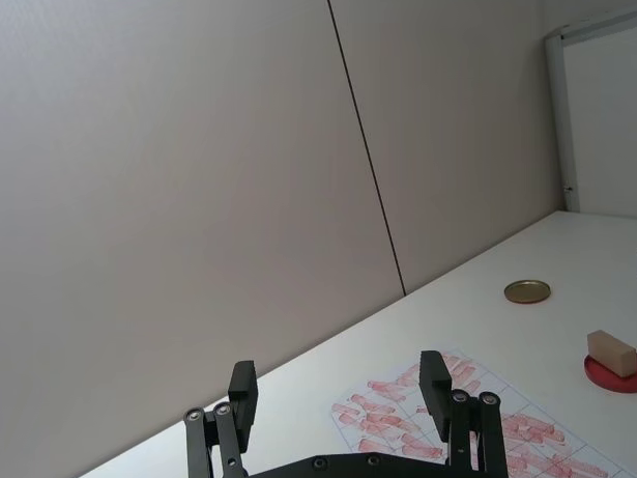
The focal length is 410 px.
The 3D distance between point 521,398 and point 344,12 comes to 0.576 m.
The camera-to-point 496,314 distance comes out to 0.614 m.
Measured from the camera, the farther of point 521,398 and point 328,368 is point 328,368.
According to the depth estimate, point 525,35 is 0.776 m from the camera.
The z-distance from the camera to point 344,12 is 0.613 m.
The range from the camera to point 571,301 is 0.590 m.
